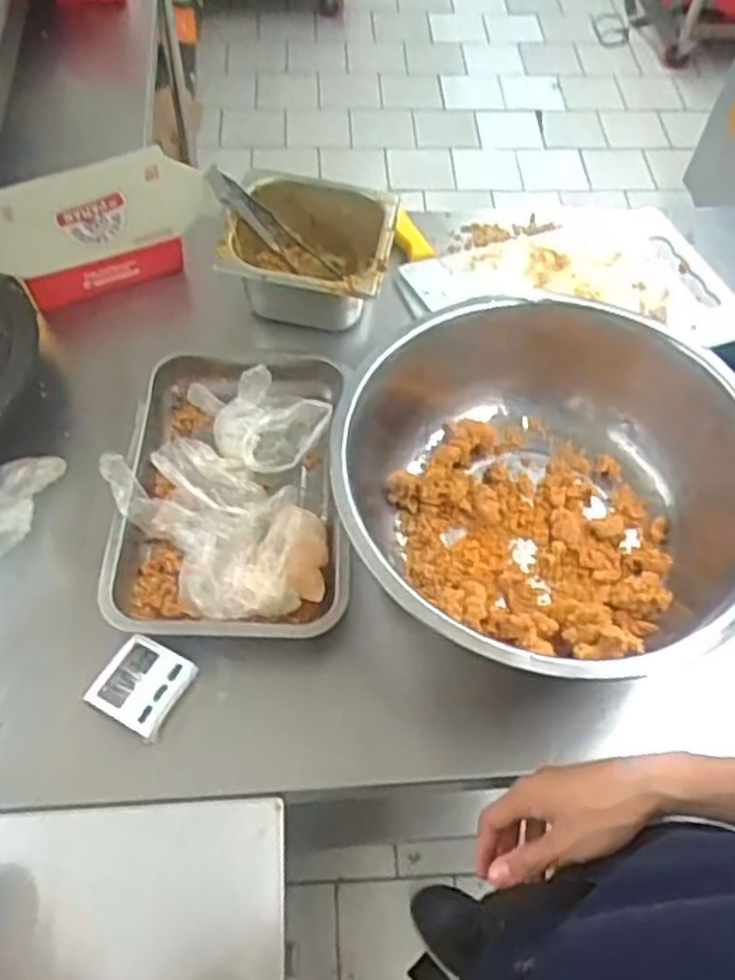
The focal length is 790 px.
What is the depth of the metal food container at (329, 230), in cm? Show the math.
Endpoints: (220, 238), (387, 270)
Actual size ≈ 18.8 cm
Apparent size = √((387 − 220)² + (270 − 238)²) = 170 px
Depth = focal length × actual size ÷ apparent size = 790 × 18.8 ÷ 170 = 87.4 cm
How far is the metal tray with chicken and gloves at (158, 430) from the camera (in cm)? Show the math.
Endpoints: (224, 356), (222, 638)
Actual size ≈ 26.8 cm
Apparent size = √((224 − 222)² + (638 − 356)²) = 282 px
Depth = focal length × actual size ÷ apparent size = 790 × 26.8 ÷ 282 = 75.1 cm
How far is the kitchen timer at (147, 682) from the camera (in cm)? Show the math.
Endpoints: (166, 647), (117, 722)
Actual size ≈ 7.5 cm
Apparent size = √((166 − 117)² + (722 − 647)²) = 90 px
Depth = focal length × actual size ÷ apparent size = 790 × 7.5 ÷ 90 = 65.8 cm
